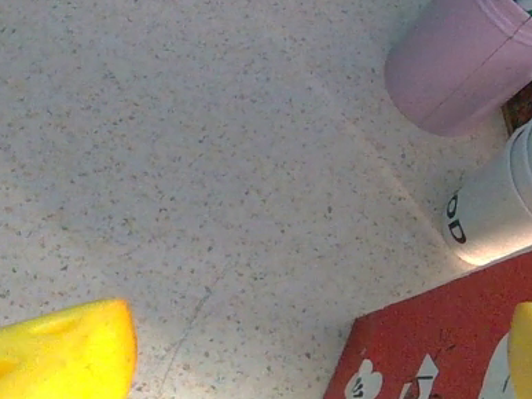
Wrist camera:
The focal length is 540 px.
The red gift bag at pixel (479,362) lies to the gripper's right.
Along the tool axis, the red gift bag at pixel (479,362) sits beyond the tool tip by 2.6 inches.
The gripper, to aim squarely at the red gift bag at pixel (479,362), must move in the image down.
